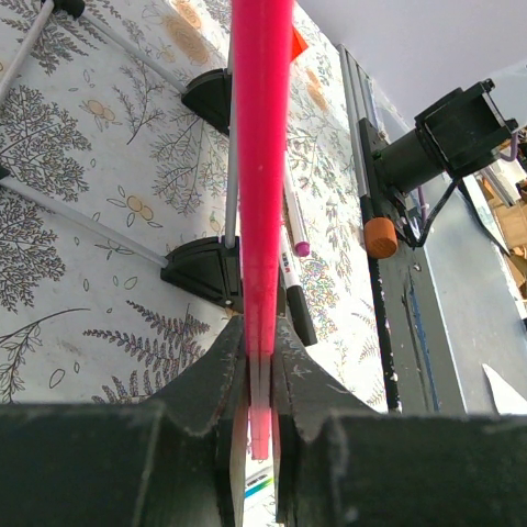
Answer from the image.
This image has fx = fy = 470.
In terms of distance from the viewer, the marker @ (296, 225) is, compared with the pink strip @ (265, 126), farther.
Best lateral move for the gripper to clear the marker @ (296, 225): left.
